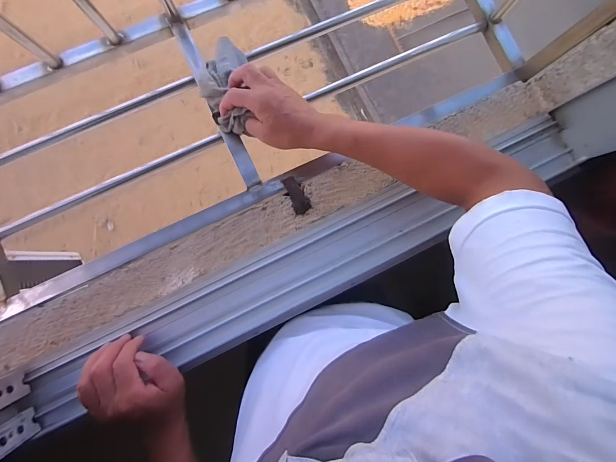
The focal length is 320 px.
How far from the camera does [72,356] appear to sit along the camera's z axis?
448 millimetres

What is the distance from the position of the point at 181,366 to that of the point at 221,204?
0.229 meters

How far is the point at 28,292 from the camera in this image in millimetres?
459

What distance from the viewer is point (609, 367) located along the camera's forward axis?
0.178 meters

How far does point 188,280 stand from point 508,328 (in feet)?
1.288

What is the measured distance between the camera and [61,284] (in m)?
0.461

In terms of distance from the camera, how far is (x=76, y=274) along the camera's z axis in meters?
0.464

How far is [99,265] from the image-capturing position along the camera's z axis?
1.526ft

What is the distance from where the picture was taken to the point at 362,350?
0.322 m

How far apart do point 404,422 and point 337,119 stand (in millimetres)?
321

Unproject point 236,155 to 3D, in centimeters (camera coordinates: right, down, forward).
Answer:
(-11.1, -11.9, 48.7)

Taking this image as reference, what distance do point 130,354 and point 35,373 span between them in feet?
0.486

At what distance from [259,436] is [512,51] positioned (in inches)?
26.55

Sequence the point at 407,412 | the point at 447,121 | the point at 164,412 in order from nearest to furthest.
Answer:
the point at 407,412 → the point at 164,412 → the point at 447,121

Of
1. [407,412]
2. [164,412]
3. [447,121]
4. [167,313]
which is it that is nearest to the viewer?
[407,412]

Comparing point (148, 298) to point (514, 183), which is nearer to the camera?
point (514, 183)

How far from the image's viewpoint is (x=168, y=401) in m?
0.396

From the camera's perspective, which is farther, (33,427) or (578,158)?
(578,158)

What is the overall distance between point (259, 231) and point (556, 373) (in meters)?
0.366

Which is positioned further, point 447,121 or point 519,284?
point 447,121

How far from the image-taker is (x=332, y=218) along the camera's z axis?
46.0 centimetres

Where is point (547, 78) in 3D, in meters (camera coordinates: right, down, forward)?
(0.370, -0.236, 0.476)

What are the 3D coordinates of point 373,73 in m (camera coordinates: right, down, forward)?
(0.111, -0.267, 0.522)
